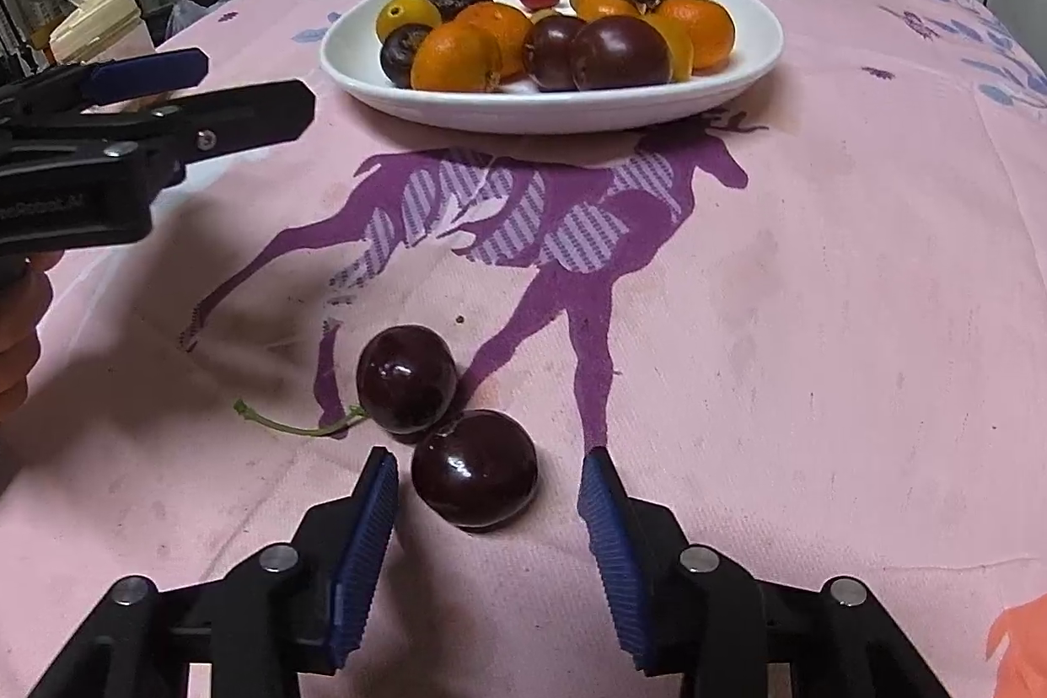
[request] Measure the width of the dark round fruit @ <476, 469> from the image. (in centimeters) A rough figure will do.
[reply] 3 cm
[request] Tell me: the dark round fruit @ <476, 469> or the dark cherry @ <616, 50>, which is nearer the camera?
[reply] the dark round fruit
